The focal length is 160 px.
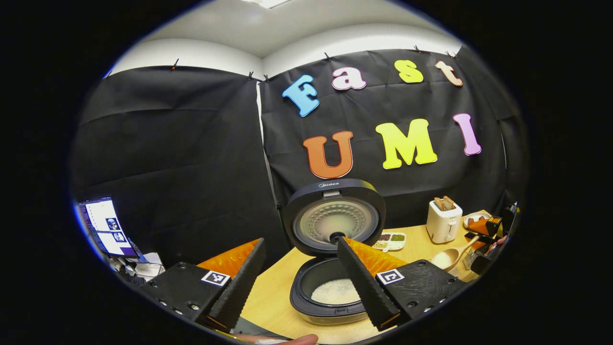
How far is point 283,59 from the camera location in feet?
3.950

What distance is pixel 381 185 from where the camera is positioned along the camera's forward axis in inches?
29.27

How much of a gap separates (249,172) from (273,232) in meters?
0.510

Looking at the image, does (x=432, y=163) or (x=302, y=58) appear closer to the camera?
(x=432, y=163)

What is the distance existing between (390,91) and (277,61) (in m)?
1.315

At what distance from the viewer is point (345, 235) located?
319mm

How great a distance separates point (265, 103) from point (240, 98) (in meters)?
0.211

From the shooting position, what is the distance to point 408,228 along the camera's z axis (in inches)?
22.17

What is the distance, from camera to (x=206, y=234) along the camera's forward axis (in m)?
0.629

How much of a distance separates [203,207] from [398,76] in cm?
143.2

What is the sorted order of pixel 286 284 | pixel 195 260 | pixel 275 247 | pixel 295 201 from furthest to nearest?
pixel 275 247, pixel 195 260, pixel 286 284, pixel 295 201

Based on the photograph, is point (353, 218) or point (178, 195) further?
point (178, 195)

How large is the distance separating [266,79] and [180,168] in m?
1.027

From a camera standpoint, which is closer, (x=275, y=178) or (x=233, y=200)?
(x=233, y=200)

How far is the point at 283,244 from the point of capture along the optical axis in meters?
1.051

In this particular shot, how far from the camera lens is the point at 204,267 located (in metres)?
0.071

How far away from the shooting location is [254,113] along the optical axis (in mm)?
986

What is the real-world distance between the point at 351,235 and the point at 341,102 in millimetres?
848

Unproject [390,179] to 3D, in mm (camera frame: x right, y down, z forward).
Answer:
(453, 37, 724)

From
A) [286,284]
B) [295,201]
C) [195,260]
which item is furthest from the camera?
[195,260]

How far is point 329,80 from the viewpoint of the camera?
0.850 meters

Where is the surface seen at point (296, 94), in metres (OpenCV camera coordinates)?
(-0.062, -0.634, 0.946)

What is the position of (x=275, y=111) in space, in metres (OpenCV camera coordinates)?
(-0.219, -0.516, 1.026)
